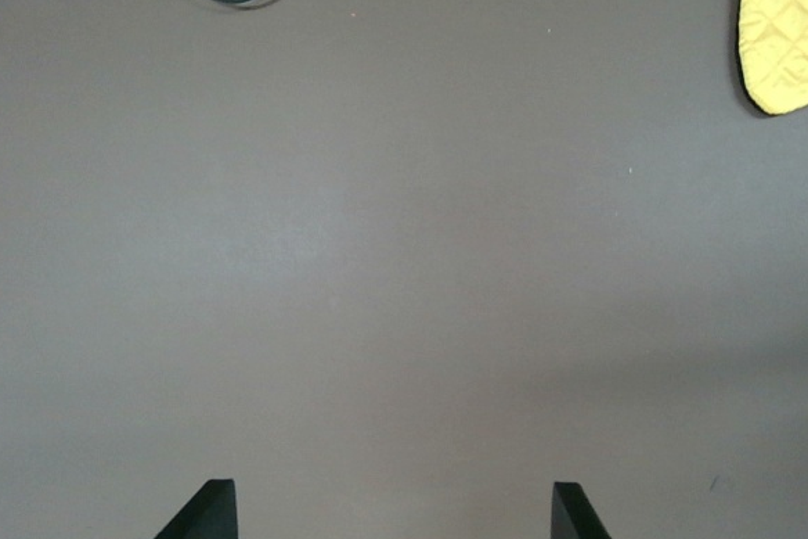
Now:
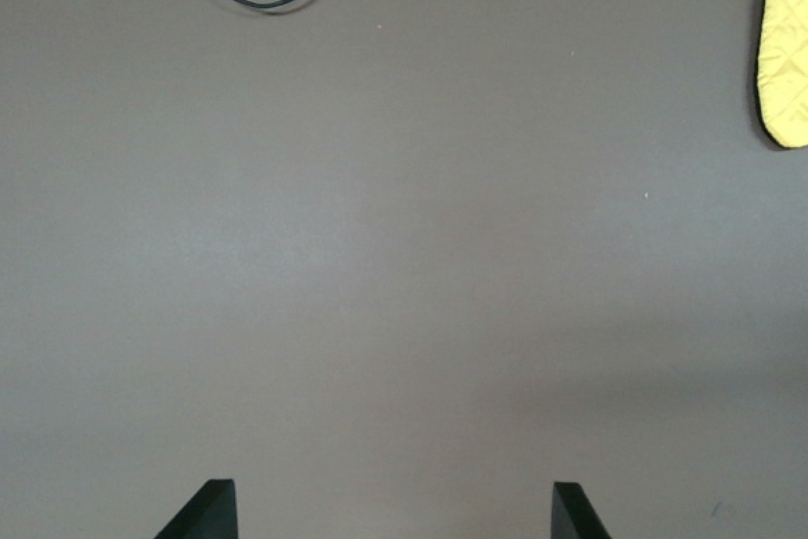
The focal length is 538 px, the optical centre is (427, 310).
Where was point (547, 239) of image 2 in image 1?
[531, 220]
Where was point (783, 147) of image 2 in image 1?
[768, 114]
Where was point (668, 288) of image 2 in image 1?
[657, 264]
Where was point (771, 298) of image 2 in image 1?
[762, 269]
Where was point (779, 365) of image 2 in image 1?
[773, 335]
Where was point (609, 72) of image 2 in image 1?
[587, 48]
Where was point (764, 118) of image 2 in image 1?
[747, 85]
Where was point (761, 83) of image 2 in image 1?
[743, 50]
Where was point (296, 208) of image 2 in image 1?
[280, 202]
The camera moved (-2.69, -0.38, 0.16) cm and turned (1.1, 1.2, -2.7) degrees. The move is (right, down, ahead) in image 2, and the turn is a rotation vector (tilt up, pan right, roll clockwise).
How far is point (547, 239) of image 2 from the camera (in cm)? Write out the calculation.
Same point in image 1: (531, 220)
Lens distortion: small
With the camera's turn undone = (531, 220) rotated by (-1.1, -1.2, 2.7) degrees = (523, 236)
Disparity in x = 523 - 547 = -24 px
Pixels from centre = 523 - 427 = 96 px
Depth = (focal length · move right - pixels from centre · move ahead) / disparity = (538 · (-2.69) - 96 · 0.16) / (-24) = (-1447.22 - 15.36) / (-24) = -1462.58 / (-24) = 60.9 cm
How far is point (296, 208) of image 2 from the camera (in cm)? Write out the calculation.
Same point in image 1: (280, 202)
Lens distortion: small
With the camera's turn undone = (280, 202) rotated by (-1.1, -1.2, 2.7) degrees = (273, 205)
Disparity in x = 273 - 296 = -23 px
Pixels from centre = 273 - 427 = -154 px
Depth = (focal length · move right - pixels from centre · move ahead) / disparity = (538 · (-2.69) - (-154) · 0.16) / (-23) = (-1447.22 - (-24.64)) / (-23) = -1422.58 / (-23) = 61.9 cm
